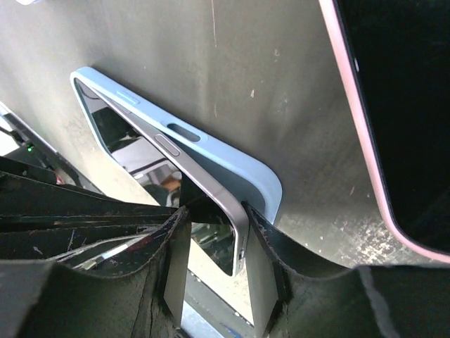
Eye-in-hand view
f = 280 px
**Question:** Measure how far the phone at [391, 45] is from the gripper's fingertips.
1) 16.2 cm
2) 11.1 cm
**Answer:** 2) 11.1 cm

